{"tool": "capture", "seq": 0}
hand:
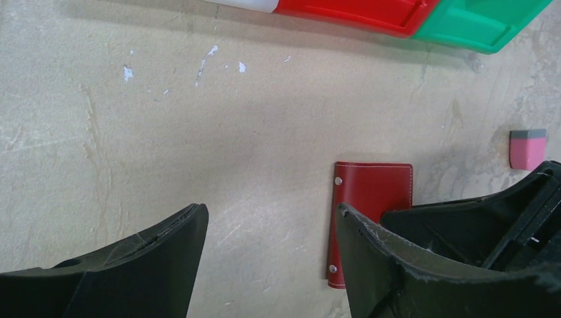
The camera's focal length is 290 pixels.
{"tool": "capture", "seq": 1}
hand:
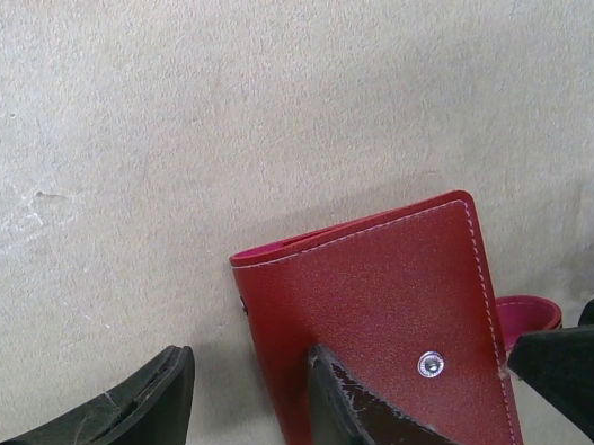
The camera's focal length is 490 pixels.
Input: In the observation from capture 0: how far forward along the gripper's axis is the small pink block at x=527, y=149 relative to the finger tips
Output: Roughly 16 cm.
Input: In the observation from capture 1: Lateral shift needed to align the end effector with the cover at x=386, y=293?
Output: 4 cm to the right.
